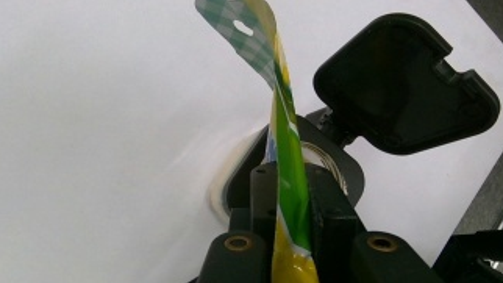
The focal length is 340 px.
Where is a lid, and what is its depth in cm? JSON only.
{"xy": [402, 85], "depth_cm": 15.8}
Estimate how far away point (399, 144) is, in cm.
19.3
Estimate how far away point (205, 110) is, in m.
0.268
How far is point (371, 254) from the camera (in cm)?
7.1
